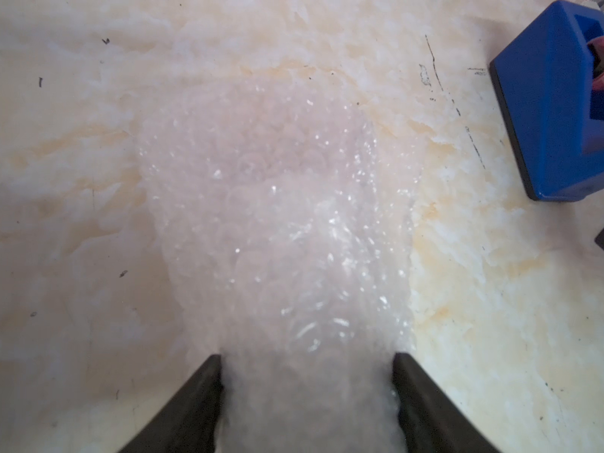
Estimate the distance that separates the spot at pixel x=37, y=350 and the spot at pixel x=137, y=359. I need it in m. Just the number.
0.045
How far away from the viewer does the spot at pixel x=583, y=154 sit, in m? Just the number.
0.199
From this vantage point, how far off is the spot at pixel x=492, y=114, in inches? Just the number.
9.8
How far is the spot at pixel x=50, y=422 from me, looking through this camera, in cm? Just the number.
12.1
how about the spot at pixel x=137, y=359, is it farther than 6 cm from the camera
yes
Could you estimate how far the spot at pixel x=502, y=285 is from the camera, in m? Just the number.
0.201
